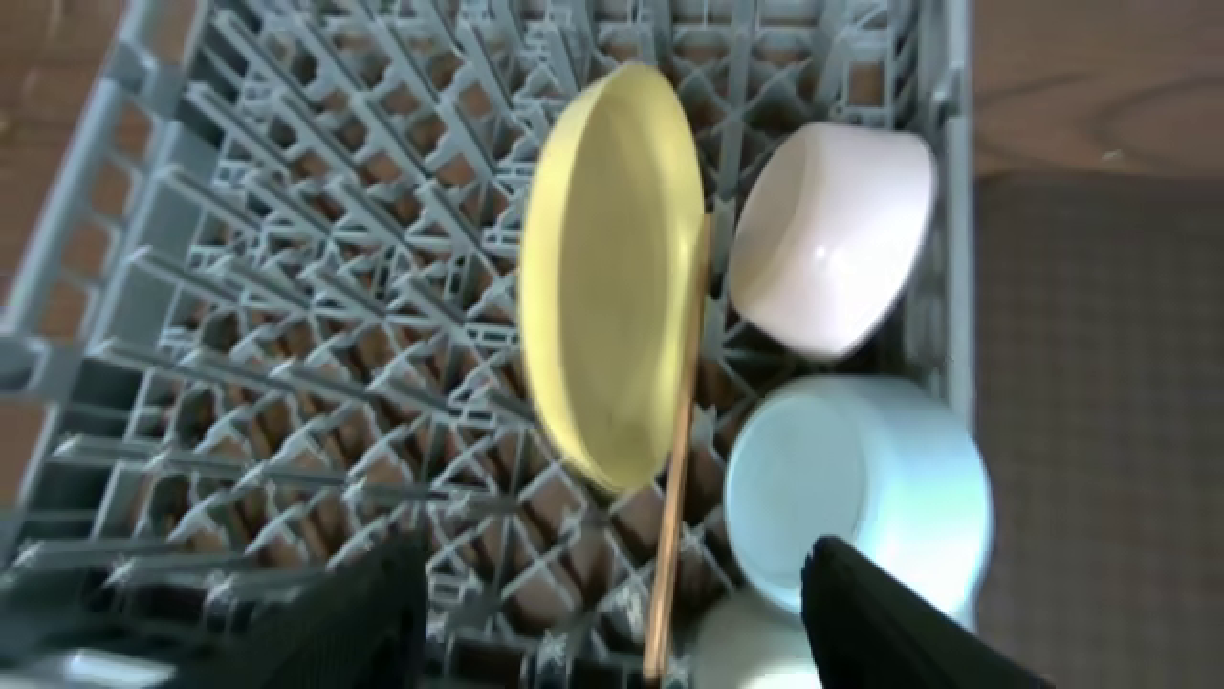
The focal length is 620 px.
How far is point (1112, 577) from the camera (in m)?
0.320
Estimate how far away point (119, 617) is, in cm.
36.9
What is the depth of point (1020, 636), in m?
0.318
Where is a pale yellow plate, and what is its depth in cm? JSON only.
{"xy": [614, 203], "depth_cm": 28.5}
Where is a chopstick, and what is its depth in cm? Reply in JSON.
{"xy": [677, 471], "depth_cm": 31.5}
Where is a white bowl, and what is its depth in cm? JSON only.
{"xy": [830, 230], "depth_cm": 25.9}
